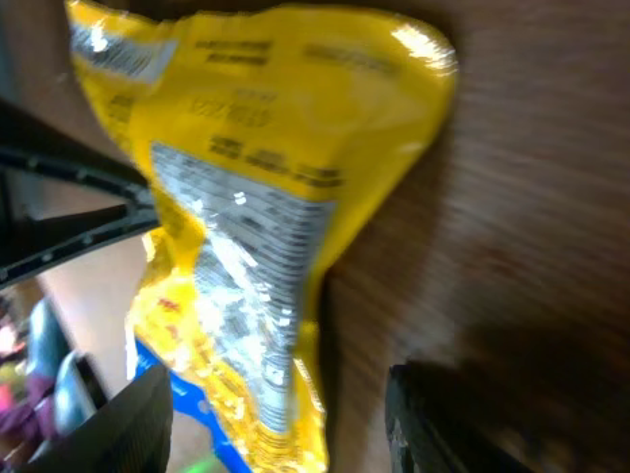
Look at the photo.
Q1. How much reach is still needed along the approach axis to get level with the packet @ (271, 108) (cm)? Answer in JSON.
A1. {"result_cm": 1.9}

